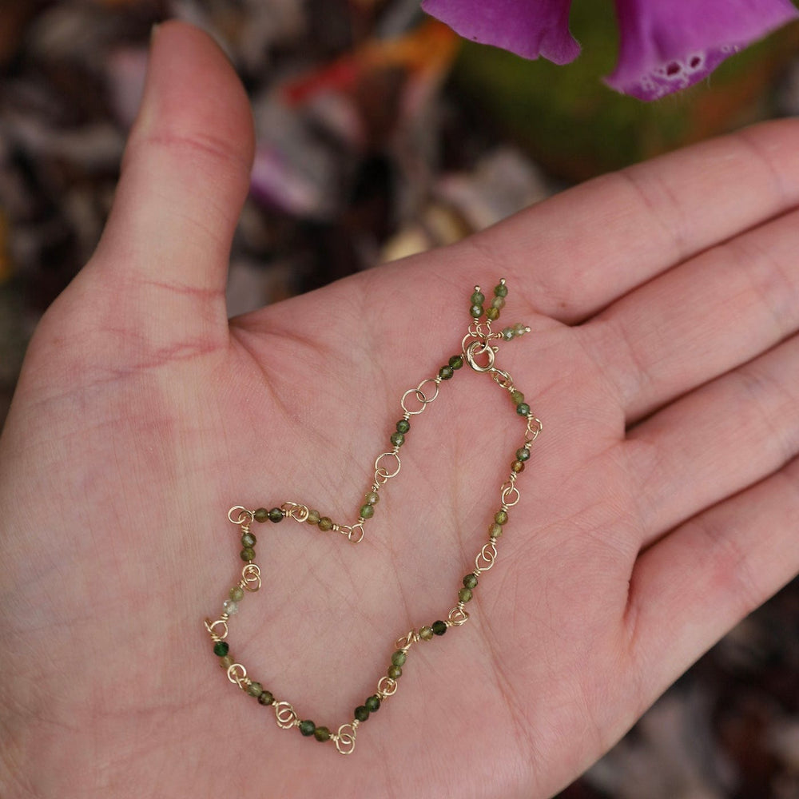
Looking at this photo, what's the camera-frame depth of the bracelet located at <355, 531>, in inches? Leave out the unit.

8.6

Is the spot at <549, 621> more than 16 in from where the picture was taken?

no

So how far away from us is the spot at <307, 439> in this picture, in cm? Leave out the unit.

21.8

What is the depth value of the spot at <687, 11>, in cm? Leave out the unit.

17.4

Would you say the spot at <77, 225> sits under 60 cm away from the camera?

yes

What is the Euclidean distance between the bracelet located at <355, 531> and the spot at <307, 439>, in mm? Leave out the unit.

18

